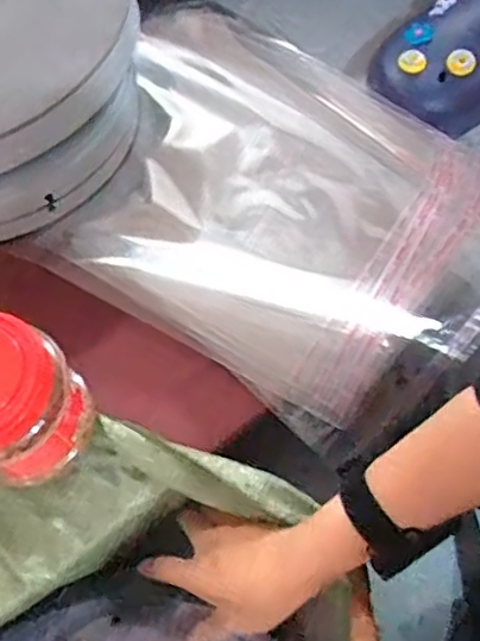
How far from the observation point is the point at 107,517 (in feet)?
1.682

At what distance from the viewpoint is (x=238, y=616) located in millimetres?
464

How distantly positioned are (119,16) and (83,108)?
0.094m

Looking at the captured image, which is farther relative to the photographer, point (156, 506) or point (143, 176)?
point (143, 176)

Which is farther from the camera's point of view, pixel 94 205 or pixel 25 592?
pixel 94 205

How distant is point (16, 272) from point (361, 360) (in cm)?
30.0

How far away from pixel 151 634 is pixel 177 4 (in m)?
0.570

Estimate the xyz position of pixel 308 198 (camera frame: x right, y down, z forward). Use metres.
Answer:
(0.064, -0.115, 0.613)

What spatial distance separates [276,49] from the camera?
0.636m

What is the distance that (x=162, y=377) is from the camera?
54.3 cm

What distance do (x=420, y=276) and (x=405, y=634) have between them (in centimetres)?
28.1

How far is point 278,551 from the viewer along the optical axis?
46.5cm

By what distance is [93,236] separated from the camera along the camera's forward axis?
590 mm

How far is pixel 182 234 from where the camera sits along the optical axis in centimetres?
57.6

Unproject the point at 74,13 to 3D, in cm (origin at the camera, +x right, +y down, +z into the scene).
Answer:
(-13.8, -25.6, 54.5)

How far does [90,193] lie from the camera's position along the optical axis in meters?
0.599

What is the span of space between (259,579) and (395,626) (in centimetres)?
13.3

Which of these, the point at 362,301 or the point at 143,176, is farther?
the point at 143,176

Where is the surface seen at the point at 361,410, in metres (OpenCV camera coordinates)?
(0.097, 0.071, 0.532)

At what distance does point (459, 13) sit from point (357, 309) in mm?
298

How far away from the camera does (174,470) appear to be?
1.674 ft
